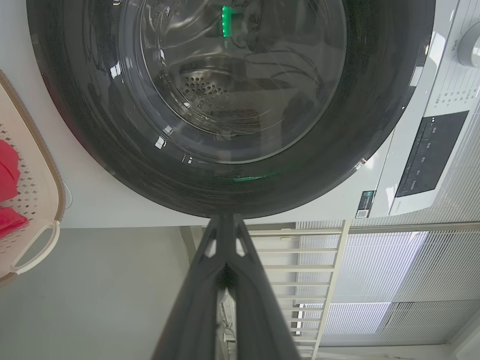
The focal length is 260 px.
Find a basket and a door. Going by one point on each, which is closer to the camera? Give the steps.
Basket: pixel (48, 179), depth ≈ 47.7 cm
Door: pixel (96, 131), depth ≈ 39.9 cm
Comparison: 39.9 < 47.7
Closer: door
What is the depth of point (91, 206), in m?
0.544
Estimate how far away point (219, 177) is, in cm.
46.0
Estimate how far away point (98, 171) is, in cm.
48.8
